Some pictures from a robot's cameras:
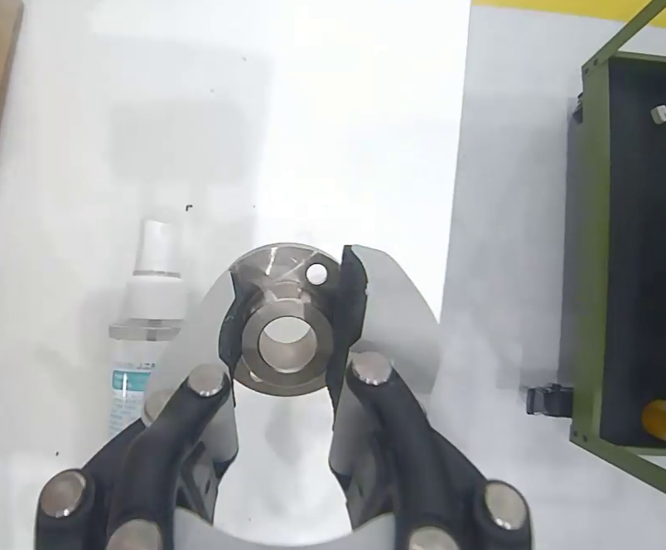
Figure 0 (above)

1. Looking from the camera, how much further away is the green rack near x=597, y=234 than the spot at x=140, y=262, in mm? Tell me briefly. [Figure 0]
Roughly 496 millimeters.
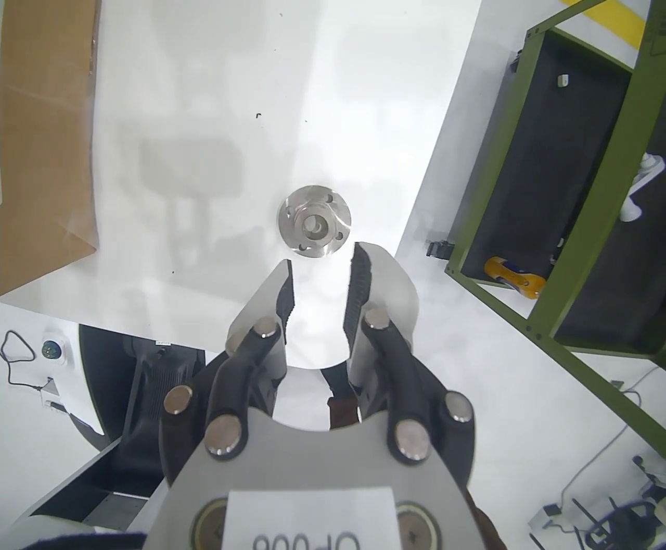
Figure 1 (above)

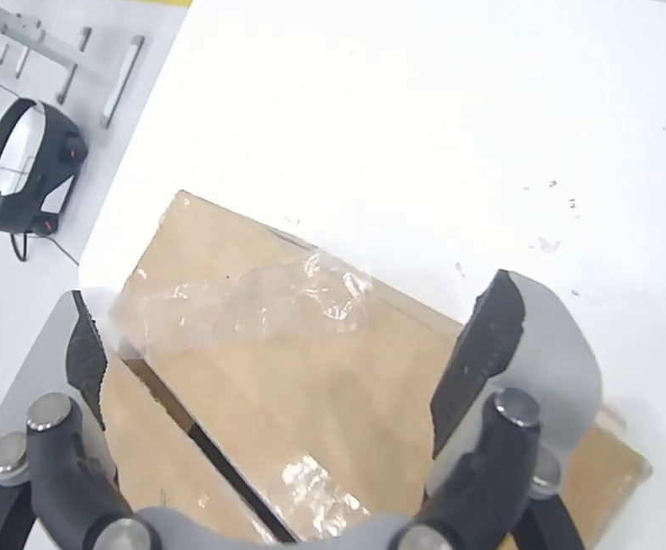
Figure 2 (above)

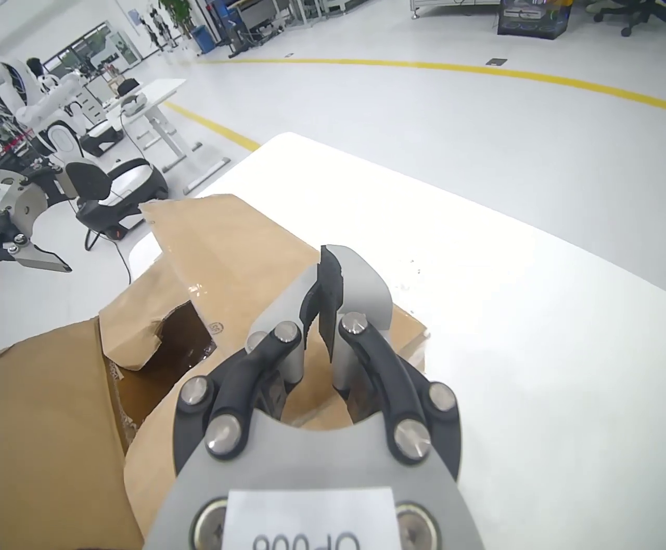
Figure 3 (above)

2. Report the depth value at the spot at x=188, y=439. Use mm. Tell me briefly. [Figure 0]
Approximately 74 millimeters.
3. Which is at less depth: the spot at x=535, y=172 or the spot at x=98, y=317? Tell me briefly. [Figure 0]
It's the spot at x=98, y=317.
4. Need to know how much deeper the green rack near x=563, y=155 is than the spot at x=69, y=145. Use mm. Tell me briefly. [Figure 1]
486 millimeters more distance.
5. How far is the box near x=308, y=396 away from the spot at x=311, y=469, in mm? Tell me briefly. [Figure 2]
They're about 35 millimeters apart.
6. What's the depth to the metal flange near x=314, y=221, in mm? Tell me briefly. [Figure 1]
Looks like 182 millimeters.
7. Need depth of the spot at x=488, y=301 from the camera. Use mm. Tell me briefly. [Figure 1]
585 millimeters from the camera.
